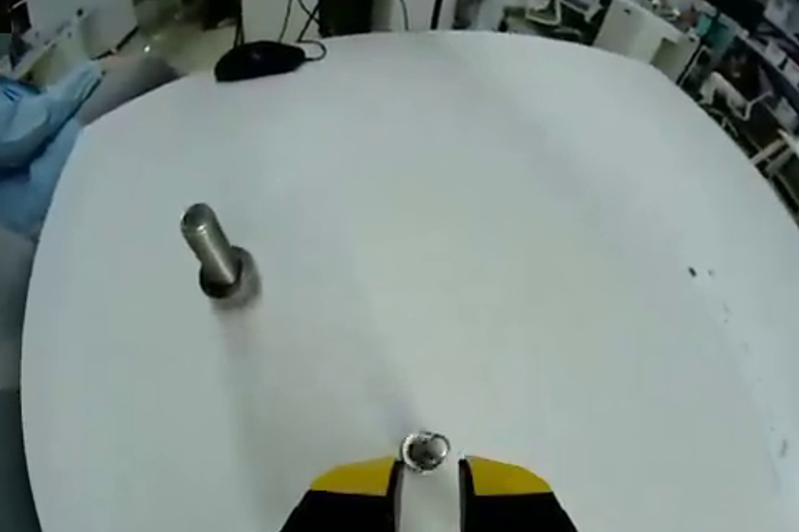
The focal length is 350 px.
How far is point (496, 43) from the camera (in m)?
0.43
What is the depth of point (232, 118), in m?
0.27
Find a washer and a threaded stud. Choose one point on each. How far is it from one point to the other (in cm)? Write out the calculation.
Washer: pixel (425, 451), depth ~ 16.5 cm
Threaded stud: pixel (213, 249), depth ~ 15.2 cm
Offset across the image ~ 14.6 cm
Depth offset = 16.5 - 15.2 = 1.3 cm
Distance = sqrt(offset across the image**2 + depth offset**2) = sqrt(14.6**2 + 1.3**2) = 14.7 cm
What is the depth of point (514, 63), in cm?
39.3
